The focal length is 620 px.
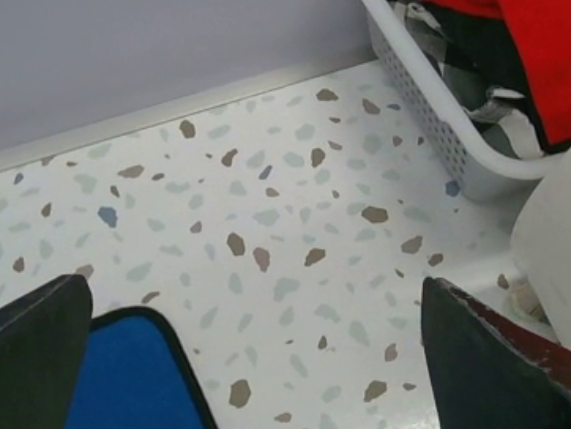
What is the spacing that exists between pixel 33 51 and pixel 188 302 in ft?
0.74

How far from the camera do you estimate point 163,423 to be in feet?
1.31

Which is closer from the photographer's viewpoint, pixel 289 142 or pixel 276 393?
pixel 276 393

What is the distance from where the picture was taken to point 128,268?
1.505ft

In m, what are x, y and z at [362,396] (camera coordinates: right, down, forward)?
(0.052, 0.122, 0.418)

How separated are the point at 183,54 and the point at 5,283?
0.772 ft

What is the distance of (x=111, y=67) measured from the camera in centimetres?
50.8

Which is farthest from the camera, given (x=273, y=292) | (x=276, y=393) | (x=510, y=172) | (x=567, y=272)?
(x=273, y=292)

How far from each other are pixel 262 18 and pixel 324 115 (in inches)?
3.96

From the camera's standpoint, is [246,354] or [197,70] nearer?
[246,354]

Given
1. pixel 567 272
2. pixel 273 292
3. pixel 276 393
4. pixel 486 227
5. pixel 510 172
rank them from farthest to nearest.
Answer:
pixel 486 227
pixel 273 292
pixel 276 393
pixel 510 172
pixel 567 272

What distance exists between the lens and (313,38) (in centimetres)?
56.7

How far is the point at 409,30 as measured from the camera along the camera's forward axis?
47.2 centimetres

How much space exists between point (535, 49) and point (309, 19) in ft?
0.77

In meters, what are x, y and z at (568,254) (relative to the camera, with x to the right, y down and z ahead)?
(0.155, 0.022, 0.335)

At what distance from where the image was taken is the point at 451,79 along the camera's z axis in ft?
1.45

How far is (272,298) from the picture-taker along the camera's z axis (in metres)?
0.45

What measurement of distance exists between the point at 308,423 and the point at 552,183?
0.707ft

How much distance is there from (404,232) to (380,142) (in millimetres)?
88

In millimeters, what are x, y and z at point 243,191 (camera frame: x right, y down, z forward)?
(-34, -19, 496)

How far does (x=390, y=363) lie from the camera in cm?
43.0

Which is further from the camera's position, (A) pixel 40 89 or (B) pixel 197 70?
(B) pixel 197 70

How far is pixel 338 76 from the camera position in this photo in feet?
1.85
